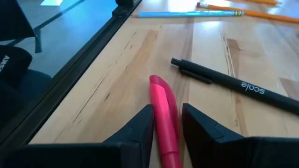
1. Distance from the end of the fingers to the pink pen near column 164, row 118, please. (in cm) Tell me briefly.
1.3 centimeters in a straight line.
